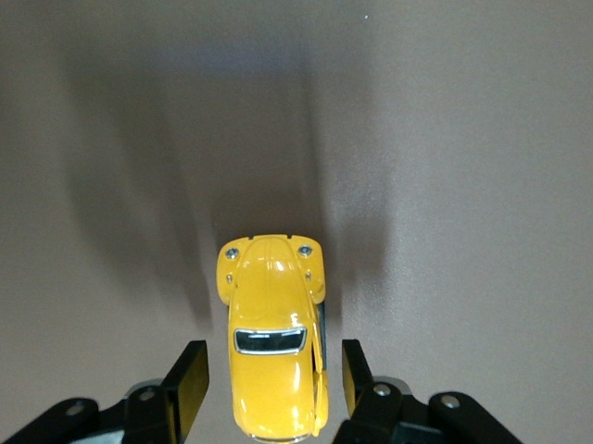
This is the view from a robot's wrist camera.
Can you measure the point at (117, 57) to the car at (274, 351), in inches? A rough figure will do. 5
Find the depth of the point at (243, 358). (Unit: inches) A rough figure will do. 6
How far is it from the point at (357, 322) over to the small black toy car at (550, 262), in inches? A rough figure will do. Not in this picture
